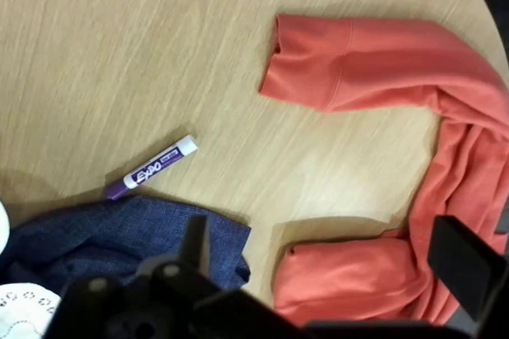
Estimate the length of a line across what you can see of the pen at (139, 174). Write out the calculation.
True size: about 11.5 cm
Endpoints: (106, 195), (194, 141)
Size in the image = sqrt((194 - 106)^2 + (195 - 141)^2) = 103 px
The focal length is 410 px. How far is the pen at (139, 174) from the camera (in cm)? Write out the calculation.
Distance = focal length * true size / size in the image = 410 * 11.5 / 103 = 45.8 cm
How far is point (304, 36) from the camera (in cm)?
40.7
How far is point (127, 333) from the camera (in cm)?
11.2
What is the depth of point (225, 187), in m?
0.506
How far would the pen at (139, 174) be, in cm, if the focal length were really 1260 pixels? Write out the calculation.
Distance = focal length * true size / size in the image = 1260 * 11.5 / 103 = 140.7 cm
